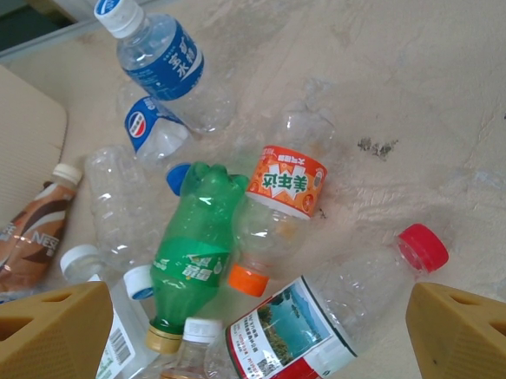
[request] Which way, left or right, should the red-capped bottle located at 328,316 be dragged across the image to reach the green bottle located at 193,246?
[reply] left
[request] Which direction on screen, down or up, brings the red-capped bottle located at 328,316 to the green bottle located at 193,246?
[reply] up
